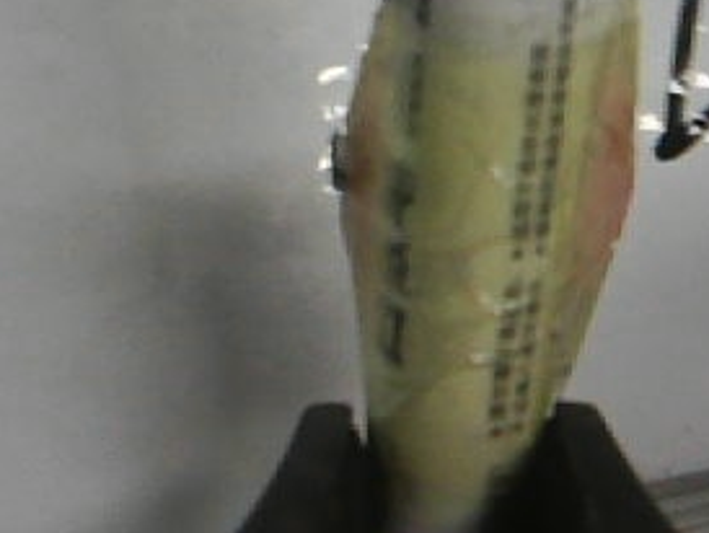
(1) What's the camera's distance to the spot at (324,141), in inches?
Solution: About 6.2 in.
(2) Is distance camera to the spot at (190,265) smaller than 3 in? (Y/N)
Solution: N.
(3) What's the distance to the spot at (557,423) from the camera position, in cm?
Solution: About 10.8 cm.
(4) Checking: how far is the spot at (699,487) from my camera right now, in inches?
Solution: About 7.5 in.
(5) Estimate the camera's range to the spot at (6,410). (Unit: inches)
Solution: About 6.1 in.
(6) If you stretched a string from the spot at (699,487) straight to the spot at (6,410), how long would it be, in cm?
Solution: About 9.9 cm.
